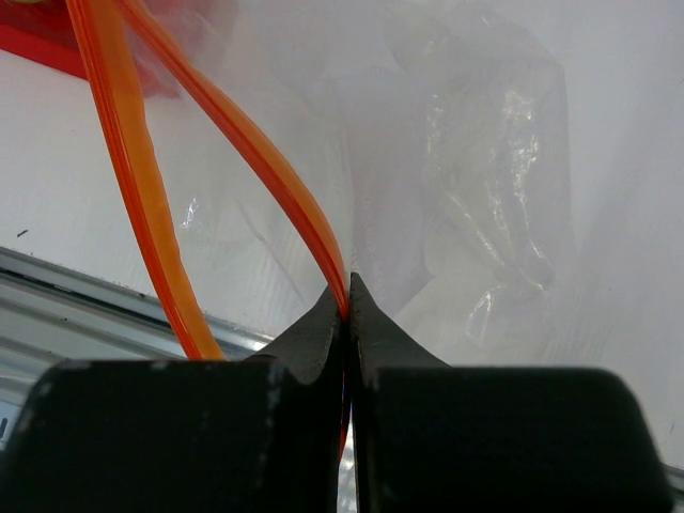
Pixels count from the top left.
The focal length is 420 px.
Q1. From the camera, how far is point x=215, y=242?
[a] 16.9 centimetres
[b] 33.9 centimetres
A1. b

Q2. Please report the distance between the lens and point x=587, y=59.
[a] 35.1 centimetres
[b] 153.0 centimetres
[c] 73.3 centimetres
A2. a

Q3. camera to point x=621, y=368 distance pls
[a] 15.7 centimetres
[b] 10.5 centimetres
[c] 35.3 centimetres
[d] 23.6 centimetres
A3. c

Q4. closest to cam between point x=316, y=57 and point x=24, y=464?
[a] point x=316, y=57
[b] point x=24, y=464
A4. b

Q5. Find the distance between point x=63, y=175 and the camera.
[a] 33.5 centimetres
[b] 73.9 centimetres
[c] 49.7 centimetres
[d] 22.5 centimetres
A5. a

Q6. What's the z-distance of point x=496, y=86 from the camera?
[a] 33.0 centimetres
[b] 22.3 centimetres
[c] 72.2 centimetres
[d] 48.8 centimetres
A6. a

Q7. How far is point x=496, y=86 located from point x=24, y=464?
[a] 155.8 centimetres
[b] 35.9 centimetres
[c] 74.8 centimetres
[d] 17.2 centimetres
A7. b

